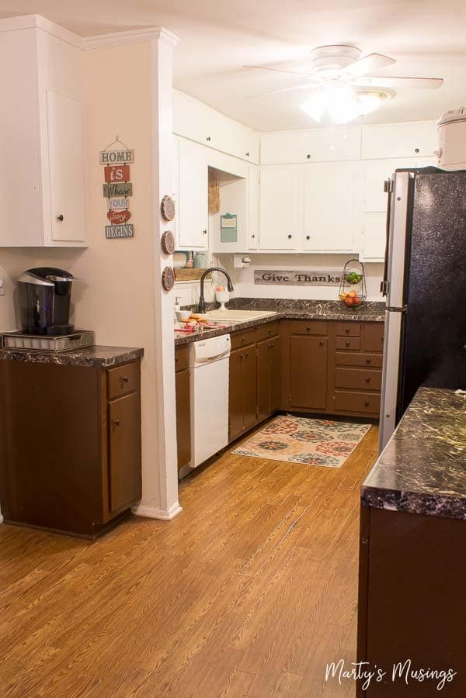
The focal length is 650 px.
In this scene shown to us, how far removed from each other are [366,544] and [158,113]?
98.3 inches

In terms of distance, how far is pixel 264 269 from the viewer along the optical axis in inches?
241

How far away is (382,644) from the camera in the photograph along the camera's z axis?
4.34 ft

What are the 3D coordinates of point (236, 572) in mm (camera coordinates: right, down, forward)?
(15, 988, 2861)

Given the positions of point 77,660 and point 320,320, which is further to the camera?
point 320,320

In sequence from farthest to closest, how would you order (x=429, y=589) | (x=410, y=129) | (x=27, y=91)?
(x=410, y=129) → (x=27, y=91) → (x=429, y=589)

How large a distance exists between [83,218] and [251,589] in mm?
1983

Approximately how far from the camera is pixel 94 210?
3.37 m

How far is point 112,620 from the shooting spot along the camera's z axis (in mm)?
2467

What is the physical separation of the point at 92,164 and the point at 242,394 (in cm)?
204

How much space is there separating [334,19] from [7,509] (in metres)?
2.87

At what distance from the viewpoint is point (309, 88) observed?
163 inches

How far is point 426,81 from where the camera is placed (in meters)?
3.51

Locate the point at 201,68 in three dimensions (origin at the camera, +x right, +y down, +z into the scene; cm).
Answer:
(-18, -163, 376)

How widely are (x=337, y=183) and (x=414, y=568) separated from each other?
468cm

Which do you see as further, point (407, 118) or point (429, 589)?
point (407, 118)

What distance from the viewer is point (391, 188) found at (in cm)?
279

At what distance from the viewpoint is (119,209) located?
3.31 meters

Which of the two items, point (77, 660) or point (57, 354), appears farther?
point (57, 354)

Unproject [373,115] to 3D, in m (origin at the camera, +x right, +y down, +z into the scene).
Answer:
(1.09, -1.81, 5.03)

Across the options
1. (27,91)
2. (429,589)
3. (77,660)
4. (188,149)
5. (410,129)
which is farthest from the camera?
(410,129)

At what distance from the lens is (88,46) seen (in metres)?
3.25

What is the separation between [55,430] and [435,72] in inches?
116
